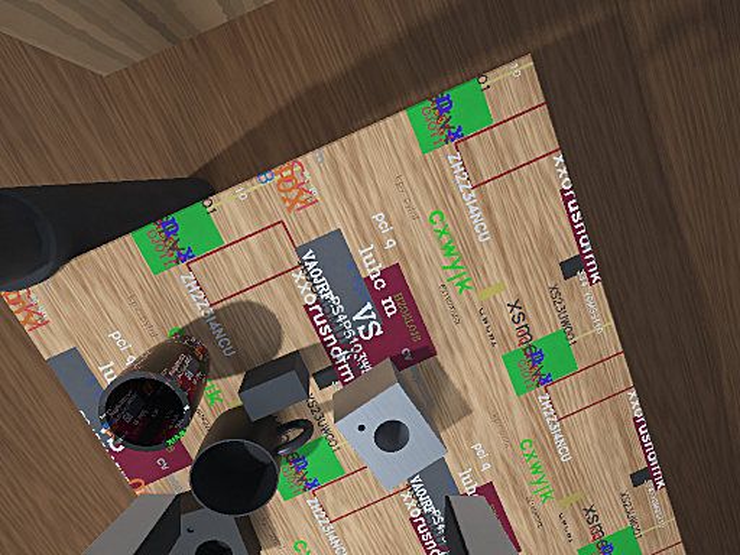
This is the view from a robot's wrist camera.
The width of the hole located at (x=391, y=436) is 3.4cm.
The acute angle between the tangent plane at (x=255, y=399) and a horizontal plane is 0°.
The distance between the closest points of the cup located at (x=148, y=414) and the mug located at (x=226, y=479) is 3.3cm.
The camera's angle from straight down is 14°.
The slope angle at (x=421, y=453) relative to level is 0°.
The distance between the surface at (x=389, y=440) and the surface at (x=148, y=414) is 22.2cm.
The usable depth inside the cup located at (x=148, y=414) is 9.6cm.
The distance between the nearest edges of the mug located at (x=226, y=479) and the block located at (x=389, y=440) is 2.4cm.
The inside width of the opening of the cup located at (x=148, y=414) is 5.8cm.
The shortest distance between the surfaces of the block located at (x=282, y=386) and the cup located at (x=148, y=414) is 2.8cm.
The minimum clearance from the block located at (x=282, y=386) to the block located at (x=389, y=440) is 3.2cm.
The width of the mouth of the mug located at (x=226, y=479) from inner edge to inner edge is 7.7cm.
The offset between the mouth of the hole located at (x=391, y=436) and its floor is 4.9cm.
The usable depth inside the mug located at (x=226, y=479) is 6.2cm.
